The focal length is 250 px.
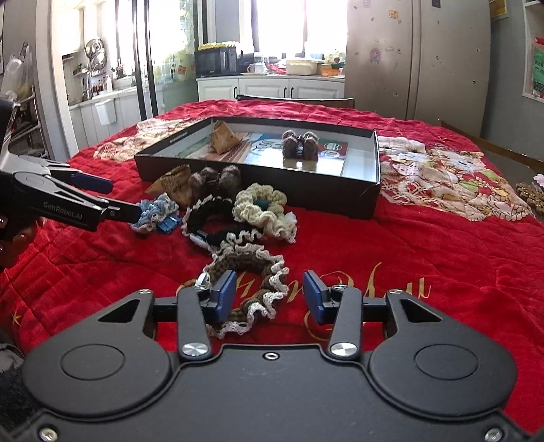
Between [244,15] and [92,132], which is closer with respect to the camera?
[244,15]

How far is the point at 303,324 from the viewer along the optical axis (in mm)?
149

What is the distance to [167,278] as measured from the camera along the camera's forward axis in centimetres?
18.5

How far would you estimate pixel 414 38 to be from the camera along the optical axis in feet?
3.259

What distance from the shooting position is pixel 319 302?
0.096 m

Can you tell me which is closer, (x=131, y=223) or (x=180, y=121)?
(x=131, y=223)

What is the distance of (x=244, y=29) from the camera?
6.506ft

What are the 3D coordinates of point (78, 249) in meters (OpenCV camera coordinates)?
(-0.202, 0.036, 0.208)

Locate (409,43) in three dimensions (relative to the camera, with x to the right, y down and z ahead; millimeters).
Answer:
(781, -963, 1026)

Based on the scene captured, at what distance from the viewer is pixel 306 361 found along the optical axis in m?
0.053

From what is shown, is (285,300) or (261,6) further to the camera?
(261,6)

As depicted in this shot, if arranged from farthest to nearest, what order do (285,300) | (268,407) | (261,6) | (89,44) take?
(89,44), (261,6), (285,300), (268,407)

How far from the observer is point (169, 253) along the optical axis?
0.206 metres

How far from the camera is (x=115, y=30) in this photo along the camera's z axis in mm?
2498

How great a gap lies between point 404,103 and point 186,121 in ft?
4.094

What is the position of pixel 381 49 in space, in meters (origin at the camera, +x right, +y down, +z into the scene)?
(0.632, -0.940, 1.114)

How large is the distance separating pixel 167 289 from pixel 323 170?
0.799 feet

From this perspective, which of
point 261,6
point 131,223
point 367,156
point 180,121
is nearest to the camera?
point 131,223

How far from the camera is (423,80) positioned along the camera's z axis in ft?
3.636

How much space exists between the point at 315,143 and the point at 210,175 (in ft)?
0.540

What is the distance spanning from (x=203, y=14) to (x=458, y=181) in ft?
8.900

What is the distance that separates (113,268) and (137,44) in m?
2.079

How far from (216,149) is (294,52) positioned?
2.187m
